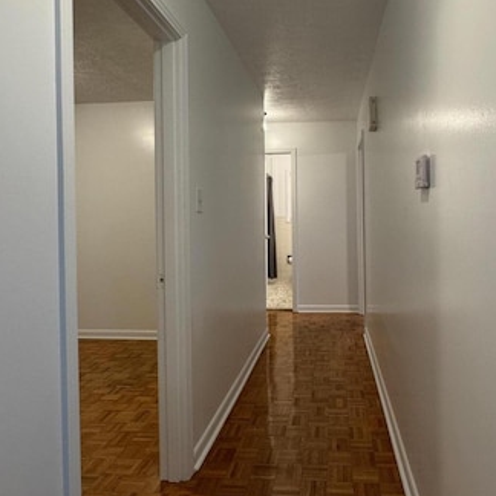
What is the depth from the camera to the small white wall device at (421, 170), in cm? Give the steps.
Edge pixels: (422, 154), (422, 190)
Real size across the view ≈ 11.7 cm
Apparent size = 190 - 154 = 36 px
Focal length ≈ 450 px
Distance from the camera = focal length · real size / apparent size = 450 · 11.7 / 36 = 146.2 cm
